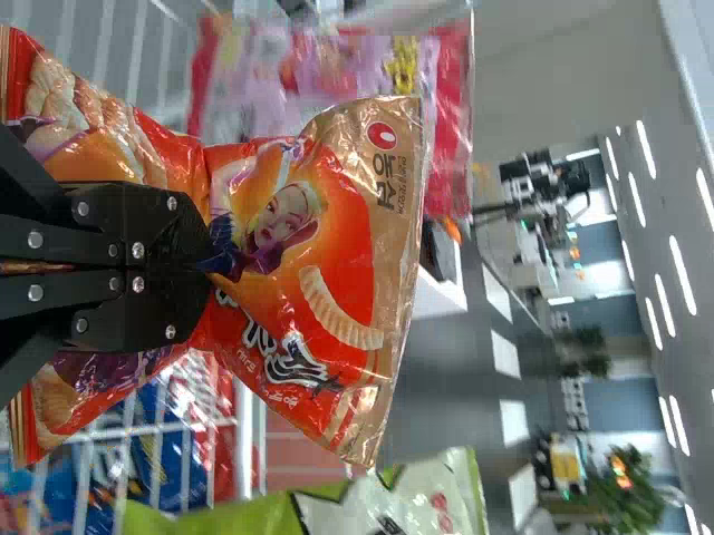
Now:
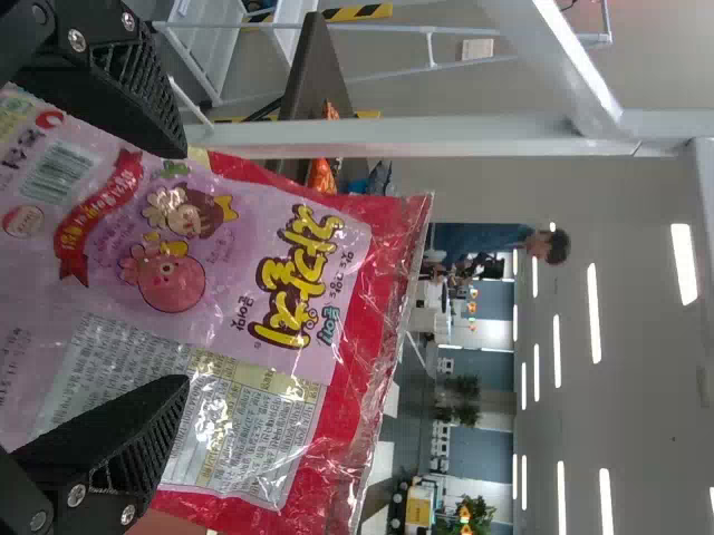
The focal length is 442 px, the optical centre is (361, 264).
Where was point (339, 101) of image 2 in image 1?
hidden
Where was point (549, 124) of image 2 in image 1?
out of view
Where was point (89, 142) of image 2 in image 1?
[278, 34]
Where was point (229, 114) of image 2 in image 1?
hidden
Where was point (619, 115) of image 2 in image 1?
out of view
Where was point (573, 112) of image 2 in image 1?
out of view
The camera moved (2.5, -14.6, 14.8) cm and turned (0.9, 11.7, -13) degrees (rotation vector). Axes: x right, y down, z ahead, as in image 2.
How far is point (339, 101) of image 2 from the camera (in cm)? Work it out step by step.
Match in image 1: hidden, so can't triangulate
Depth ≈ 137.1 cm
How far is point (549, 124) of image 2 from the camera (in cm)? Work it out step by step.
Match in image 1: out of view, so can't triangulate
Depth ≈ 20.3 cm
